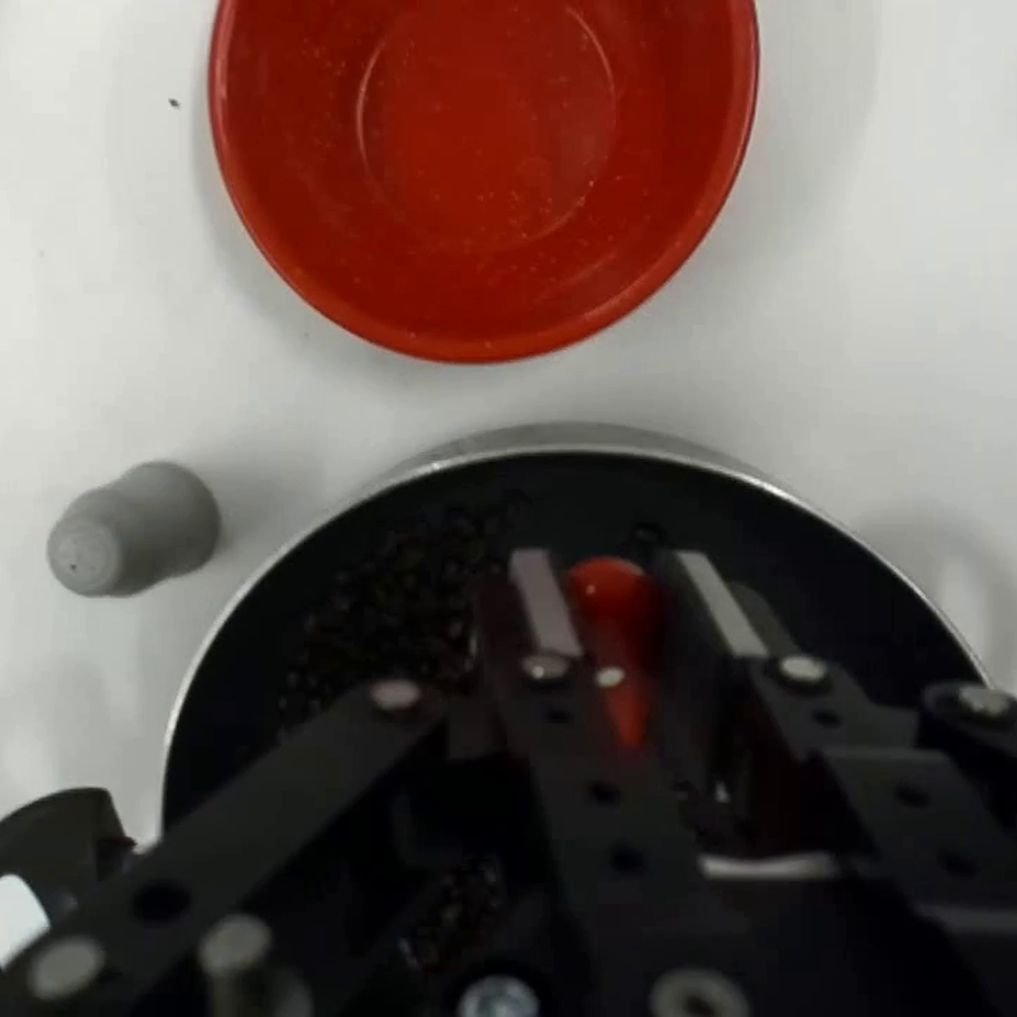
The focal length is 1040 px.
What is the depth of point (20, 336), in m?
0.41
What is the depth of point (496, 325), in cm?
32.7
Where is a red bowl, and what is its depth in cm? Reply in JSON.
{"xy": [482, 146], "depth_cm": 36.6}
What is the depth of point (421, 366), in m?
0.39
